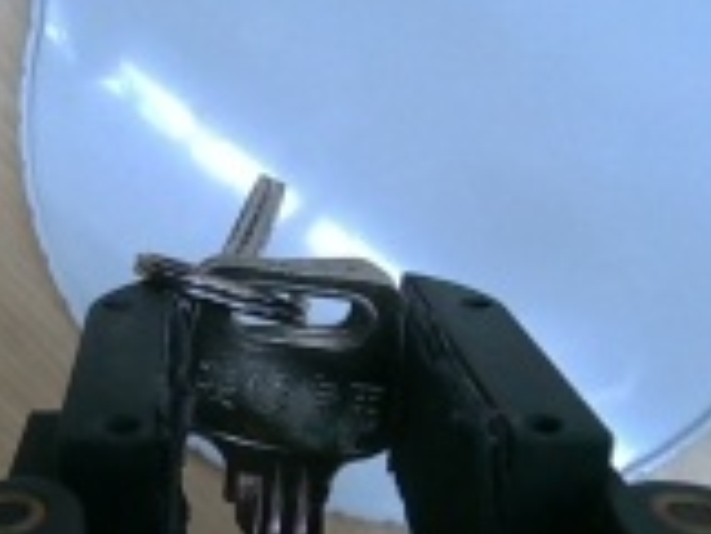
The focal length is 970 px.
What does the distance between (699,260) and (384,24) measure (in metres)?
0.081

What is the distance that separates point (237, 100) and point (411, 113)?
36 millimetres

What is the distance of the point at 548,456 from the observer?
77 mm

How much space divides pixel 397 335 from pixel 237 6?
0.125m

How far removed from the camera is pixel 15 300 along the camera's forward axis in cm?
20.1

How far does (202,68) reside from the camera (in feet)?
0.665

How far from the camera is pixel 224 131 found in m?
0.201

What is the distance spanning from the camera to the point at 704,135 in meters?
0.213

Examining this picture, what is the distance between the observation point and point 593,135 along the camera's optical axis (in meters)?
0.211

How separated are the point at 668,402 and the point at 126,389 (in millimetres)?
148

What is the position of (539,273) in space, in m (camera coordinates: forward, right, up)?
(0.205, 0.036, -0.002)

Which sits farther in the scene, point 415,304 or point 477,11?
point 477,11

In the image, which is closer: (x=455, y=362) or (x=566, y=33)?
(x=455, y=362)

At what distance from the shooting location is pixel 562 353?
20.2cm

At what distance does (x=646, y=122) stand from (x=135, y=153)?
0.348ft

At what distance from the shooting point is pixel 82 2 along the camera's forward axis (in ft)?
0.658

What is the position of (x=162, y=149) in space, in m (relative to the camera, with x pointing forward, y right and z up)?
(0.199, -0.041, 0.025)

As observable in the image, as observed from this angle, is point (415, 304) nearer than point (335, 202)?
Yes

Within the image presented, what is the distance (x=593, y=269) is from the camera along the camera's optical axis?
0.676ft

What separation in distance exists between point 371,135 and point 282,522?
12.1 cm

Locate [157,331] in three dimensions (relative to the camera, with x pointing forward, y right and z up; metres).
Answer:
(0.091, -0.019, -0.006)
